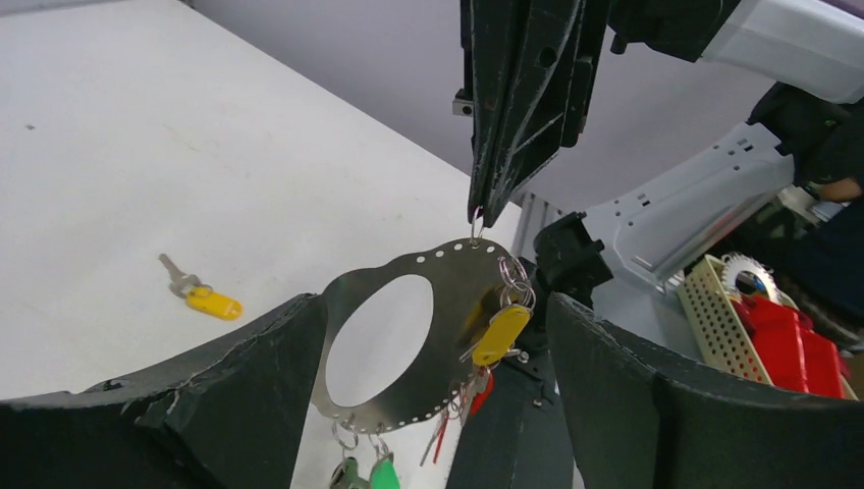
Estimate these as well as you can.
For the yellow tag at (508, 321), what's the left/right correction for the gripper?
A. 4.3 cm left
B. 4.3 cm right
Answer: B. 4.3 cm right
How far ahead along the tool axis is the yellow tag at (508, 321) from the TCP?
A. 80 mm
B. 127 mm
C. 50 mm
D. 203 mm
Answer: C. 50 mm
